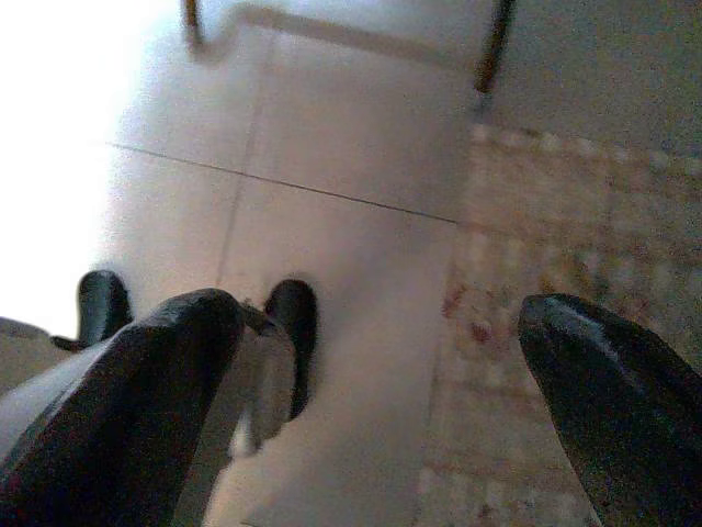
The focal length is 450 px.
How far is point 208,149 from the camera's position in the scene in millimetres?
634

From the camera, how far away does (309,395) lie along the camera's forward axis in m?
0.622

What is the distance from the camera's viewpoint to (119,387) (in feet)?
0.206

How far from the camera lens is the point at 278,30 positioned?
636 millimetres

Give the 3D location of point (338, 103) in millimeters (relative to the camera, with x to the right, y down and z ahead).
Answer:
(-19, -221, 636)

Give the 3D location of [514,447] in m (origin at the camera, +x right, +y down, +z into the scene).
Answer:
(0.230, 0.265, 0.622)

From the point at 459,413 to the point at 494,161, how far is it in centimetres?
36.0

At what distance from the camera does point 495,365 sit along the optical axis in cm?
62.7

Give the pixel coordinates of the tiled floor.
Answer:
[330, 165]

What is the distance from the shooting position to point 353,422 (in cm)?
62.1

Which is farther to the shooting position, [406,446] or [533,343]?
[406,446]

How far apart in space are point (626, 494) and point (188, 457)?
0.072 metres

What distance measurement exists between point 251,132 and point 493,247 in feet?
1.255

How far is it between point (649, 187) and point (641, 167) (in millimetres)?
31

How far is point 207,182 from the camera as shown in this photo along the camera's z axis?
0.633 metres

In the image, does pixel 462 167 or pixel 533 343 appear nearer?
pixel 533 343

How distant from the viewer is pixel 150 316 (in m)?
0.079
